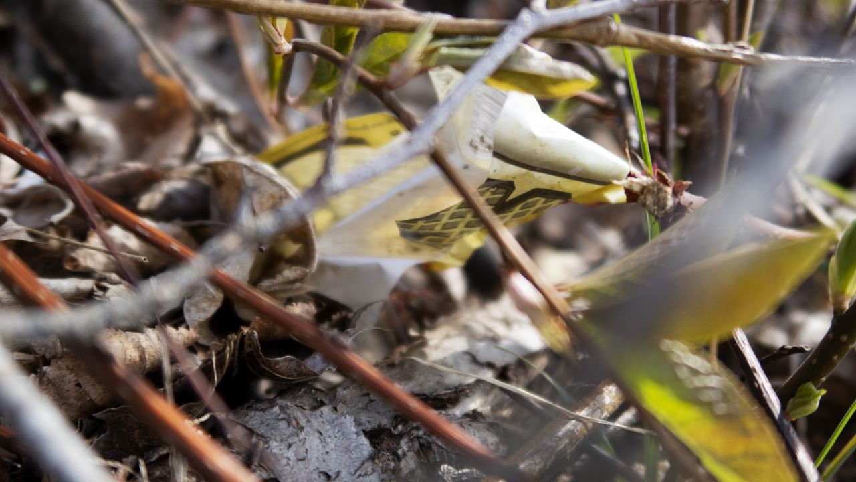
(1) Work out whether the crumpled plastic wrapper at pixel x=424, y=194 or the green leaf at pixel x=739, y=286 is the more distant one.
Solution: The crumpled plastic wrapper.
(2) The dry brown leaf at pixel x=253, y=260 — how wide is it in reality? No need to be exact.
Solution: 3 cm.
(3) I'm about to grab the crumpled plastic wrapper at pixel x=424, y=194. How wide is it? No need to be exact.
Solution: 6 cm.
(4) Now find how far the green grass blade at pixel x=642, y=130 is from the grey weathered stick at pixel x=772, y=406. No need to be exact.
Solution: 9 cm.
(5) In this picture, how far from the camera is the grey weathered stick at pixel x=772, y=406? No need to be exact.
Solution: 23 cm.
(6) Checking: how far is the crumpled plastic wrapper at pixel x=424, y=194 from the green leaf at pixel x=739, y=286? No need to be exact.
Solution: 11 cm.
